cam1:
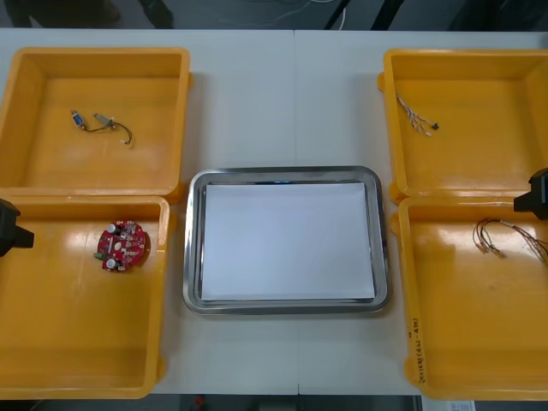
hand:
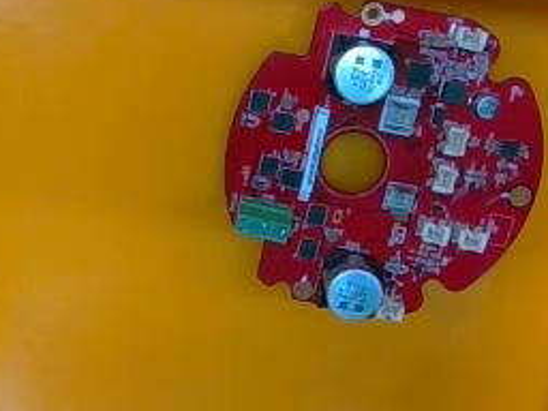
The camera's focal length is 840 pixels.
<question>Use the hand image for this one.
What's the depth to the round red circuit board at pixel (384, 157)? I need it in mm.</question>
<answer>246 mm</answer>
